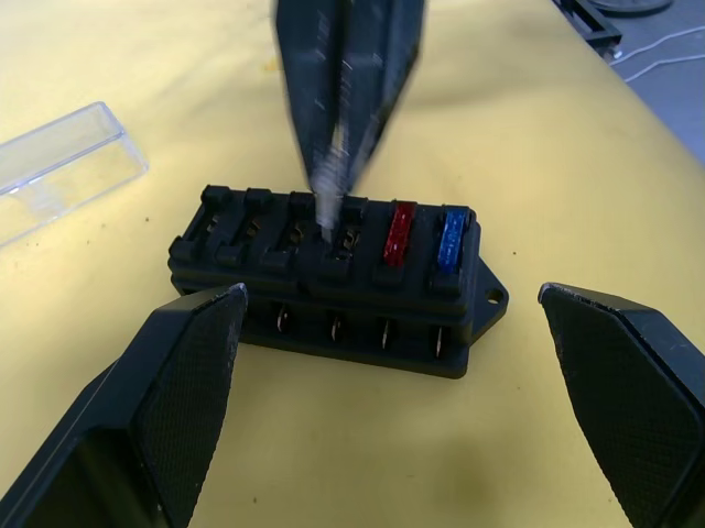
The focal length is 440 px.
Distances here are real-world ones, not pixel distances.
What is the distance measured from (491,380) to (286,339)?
64 millimetres

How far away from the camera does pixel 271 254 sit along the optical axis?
5.03 inches

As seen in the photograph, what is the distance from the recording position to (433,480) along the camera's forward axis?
0.369ft

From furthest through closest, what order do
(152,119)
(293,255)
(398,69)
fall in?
(152,119), (293,255), (398,69)

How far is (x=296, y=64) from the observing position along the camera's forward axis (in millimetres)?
94

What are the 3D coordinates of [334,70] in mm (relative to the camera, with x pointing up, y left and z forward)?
(42, 4, 93)

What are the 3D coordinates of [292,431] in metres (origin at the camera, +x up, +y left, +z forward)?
(-0.048, 0.017, 0.124)

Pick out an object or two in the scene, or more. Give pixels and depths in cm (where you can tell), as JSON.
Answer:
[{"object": "blue fuse", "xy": [452, 241], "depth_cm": 12.2}, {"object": "black fuse box", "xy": [332, 288], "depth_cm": 12.2}, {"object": "red fuse", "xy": [399, 233], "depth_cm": 12.7}, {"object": "clear cover", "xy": [66, 165]}]

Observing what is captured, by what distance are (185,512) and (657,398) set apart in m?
0.08

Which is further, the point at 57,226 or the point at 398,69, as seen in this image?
the point at 57,226

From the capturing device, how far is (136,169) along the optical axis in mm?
203

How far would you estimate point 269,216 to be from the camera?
0.14 m

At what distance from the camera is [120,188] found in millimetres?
197

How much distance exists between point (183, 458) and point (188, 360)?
0.01 meters

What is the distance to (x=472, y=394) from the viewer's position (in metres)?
0.13

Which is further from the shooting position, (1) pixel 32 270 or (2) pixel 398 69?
(1) pixel 32 270

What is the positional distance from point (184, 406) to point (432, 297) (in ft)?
0.23

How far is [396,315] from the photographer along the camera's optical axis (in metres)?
0.12
